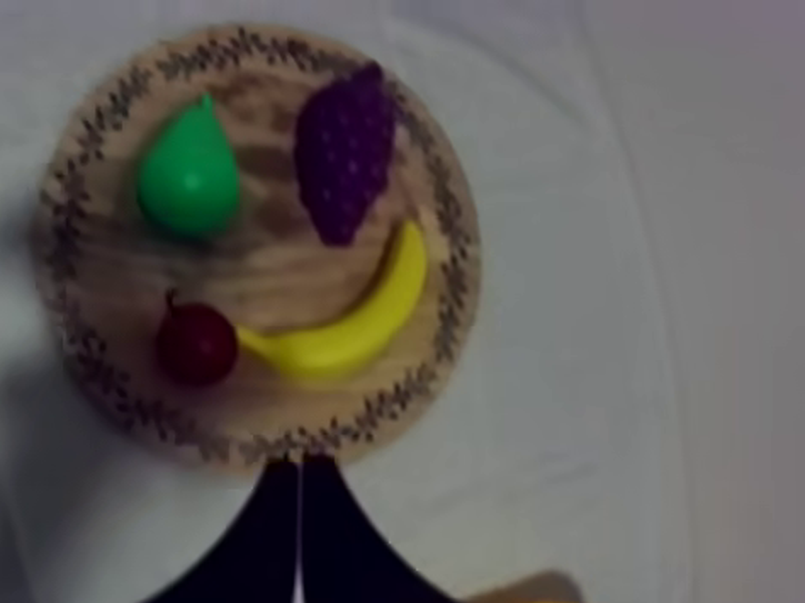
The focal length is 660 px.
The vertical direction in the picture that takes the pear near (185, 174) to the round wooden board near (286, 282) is down.
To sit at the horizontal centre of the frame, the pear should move right.
